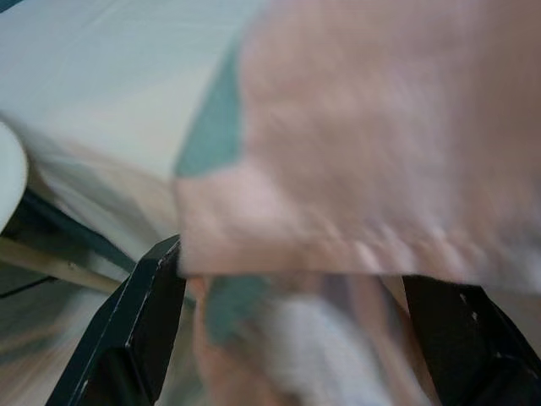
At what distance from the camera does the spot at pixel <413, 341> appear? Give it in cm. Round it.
Looks like 9 centimeters.

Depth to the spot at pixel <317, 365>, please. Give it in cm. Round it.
It's 9 centimeters away.

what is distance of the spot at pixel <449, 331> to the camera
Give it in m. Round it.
Estimated at 0.07 meters.

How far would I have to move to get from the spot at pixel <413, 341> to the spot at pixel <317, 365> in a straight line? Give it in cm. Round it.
My estimate is 3 centimeters.

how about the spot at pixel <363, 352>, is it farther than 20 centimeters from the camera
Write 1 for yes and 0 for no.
0

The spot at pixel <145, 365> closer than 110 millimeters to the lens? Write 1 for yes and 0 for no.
1

